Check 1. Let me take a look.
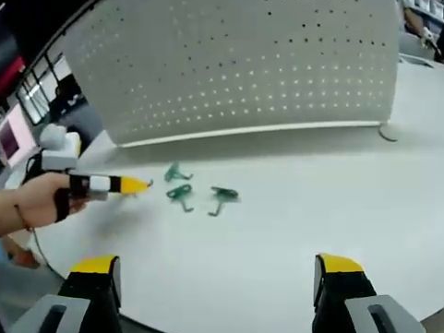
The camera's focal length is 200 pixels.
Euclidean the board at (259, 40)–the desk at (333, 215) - 28.9 centimetres
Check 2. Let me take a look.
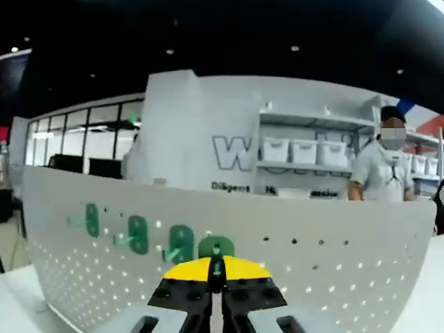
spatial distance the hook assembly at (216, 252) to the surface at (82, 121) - 517.7 centimetres
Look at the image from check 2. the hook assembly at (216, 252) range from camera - 12.4 centimetres
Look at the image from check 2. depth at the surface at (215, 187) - 270.1 centimetres
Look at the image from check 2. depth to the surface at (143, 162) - 260.7 centimetres
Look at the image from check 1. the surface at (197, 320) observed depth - 17.5 centimetres
